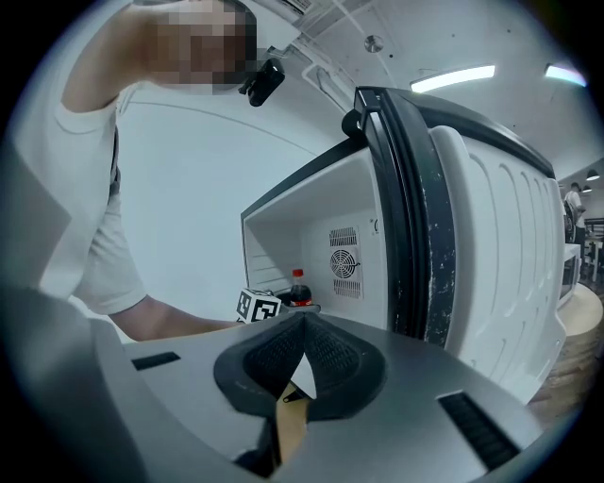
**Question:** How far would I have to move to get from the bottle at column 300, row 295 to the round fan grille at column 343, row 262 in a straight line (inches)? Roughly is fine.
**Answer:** 6 in.

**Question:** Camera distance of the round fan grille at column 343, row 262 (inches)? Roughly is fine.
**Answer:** 16 in.

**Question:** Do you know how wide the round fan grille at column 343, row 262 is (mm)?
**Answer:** 82 mm.

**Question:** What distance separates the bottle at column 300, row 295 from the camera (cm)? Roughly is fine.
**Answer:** 36 cm.

